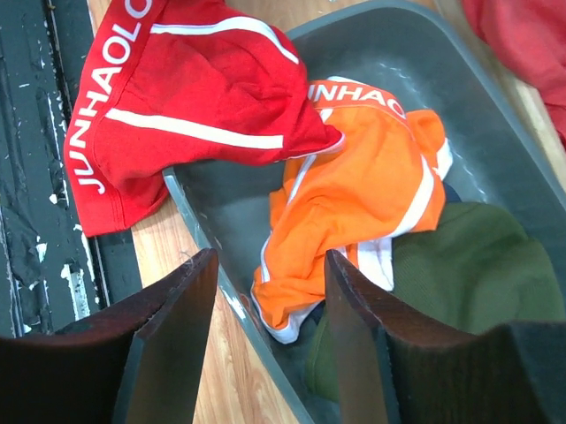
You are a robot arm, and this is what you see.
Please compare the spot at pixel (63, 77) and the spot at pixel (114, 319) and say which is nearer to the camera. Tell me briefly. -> The spot at pixel (114, 319) sits closer.
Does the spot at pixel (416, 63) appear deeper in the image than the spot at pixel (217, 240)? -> yes
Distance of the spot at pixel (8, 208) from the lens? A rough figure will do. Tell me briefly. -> About 31 centimeters.
